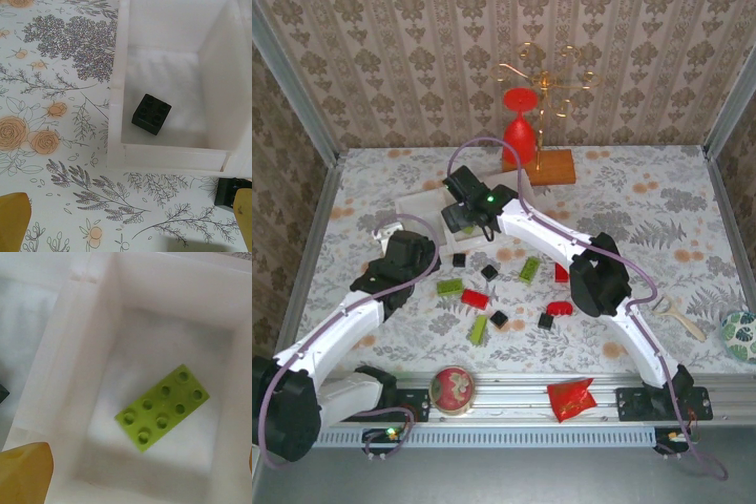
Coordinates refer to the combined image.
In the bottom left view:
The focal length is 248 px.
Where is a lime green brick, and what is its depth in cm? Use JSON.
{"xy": [163, 407], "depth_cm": 17.6}
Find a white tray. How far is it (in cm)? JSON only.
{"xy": [197, 264], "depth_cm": 15.4}
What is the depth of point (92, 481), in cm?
18.2
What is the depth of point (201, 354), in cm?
20.8
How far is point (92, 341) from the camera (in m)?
0.144
